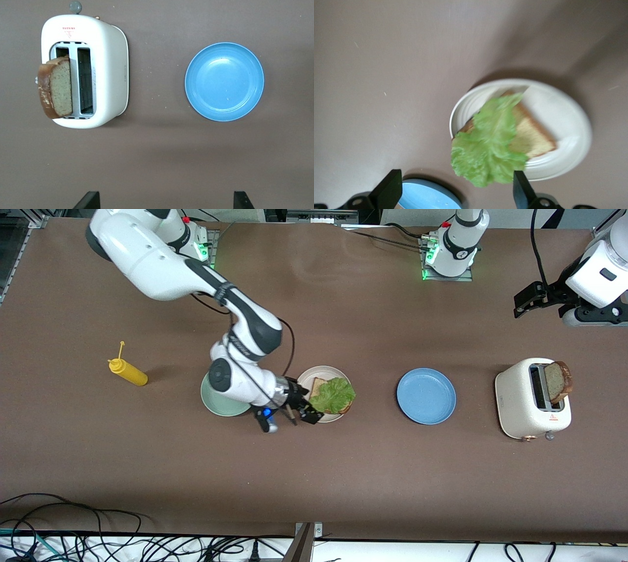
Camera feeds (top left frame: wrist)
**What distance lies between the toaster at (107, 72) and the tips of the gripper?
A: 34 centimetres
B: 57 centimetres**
A

